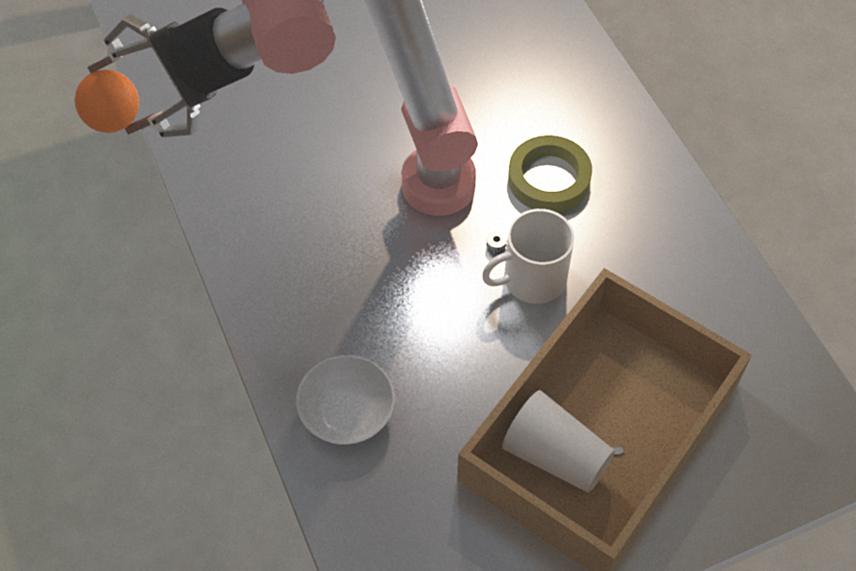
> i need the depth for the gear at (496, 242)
5.1 ft.
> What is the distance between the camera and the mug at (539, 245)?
5.0 ft.
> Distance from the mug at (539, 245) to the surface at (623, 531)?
1.3 ft.
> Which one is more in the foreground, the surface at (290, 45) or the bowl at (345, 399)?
The surface at (290, 45).
